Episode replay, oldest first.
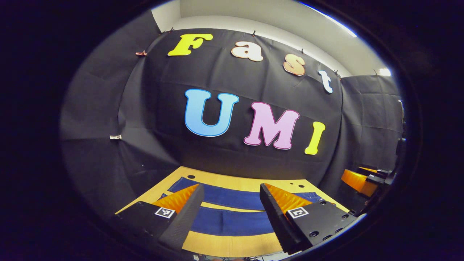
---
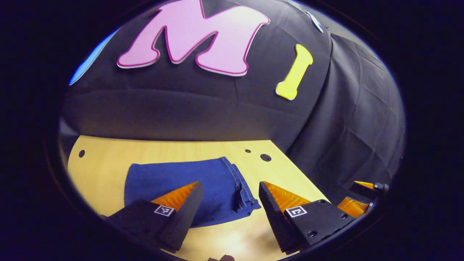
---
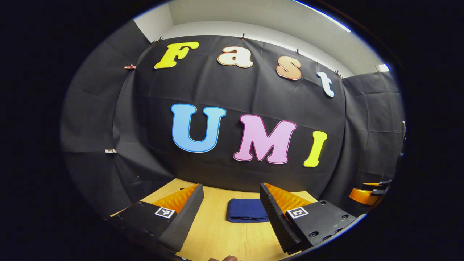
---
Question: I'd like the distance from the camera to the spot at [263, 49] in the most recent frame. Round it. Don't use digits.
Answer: sixty-one centimetres

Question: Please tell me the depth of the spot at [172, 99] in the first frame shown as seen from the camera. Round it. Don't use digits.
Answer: seventy-one centimetres

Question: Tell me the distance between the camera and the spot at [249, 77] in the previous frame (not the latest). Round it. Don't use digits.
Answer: twenty-seven centimetres

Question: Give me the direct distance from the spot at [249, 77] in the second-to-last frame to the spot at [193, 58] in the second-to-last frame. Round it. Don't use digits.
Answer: fifteen centimetres

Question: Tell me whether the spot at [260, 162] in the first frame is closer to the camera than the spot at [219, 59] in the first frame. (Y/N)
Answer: N

